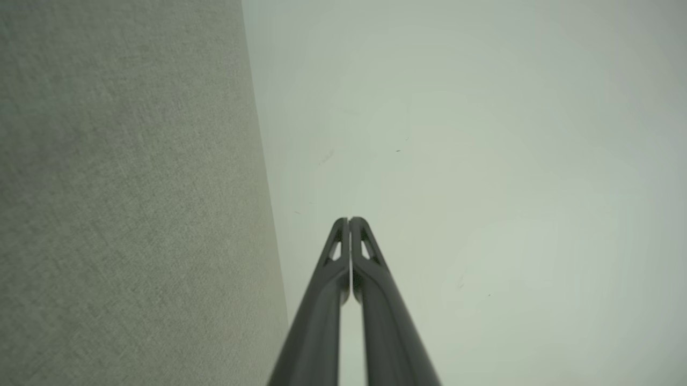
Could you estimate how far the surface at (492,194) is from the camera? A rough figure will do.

55 cm

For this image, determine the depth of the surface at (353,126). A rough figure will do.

55 cm

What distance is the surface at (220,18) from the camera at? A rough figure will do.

24 cm

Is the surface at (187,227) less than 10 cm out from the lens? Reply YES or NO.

NO

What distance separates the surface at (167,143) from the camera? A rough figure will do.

17 cm

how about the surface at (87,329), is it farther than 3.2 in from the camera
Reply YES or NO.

YES

